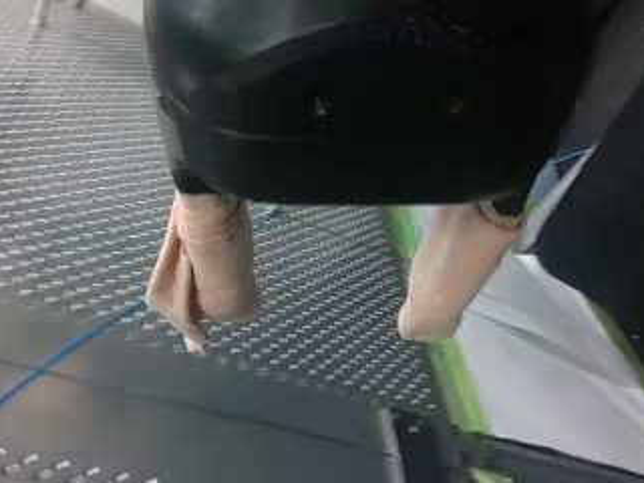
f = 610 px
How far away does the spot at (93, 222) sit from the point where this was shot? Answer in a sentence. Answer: The spot at (93, 222) is at a depth of 0.577 m.
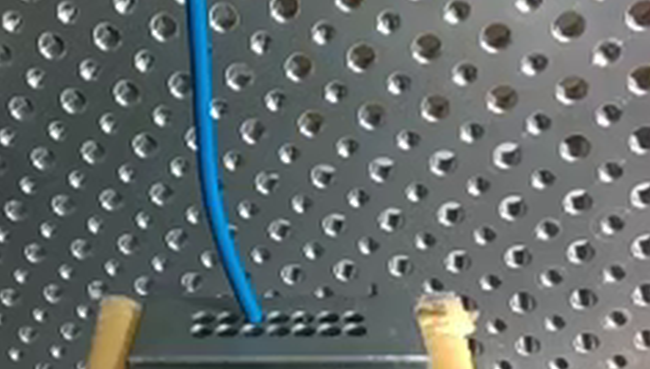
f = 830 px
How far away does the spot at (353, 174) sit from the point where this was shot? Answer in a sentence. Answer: The spot at (353, 174) is at a depth of 0.281 m.
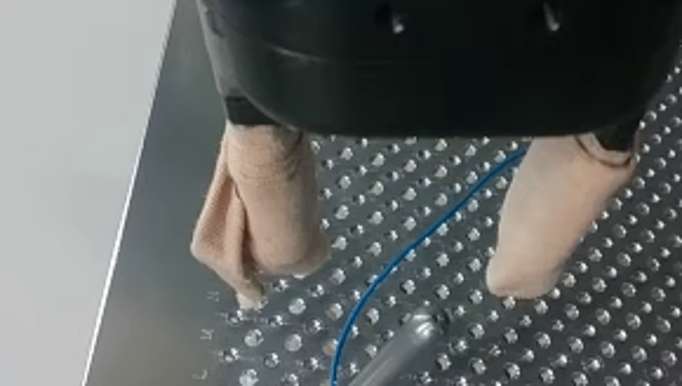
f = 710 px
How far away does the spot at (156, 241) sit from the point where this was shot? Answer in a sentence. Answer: The spot at (156, 241) is at a depth of 0.373 m.
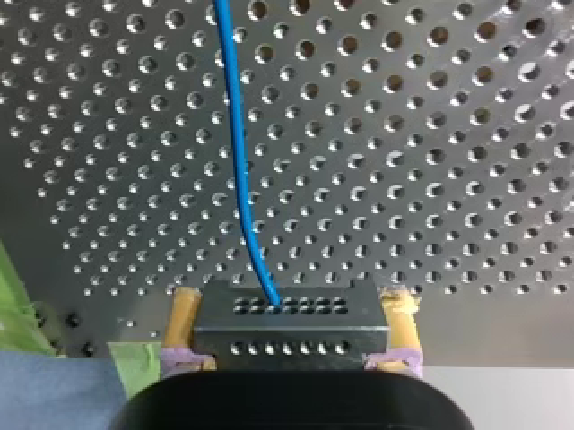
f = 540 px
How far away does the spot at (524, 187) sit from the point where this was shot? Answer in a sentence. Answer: The spot at (524, 187) is at a depth of 0.279 m.
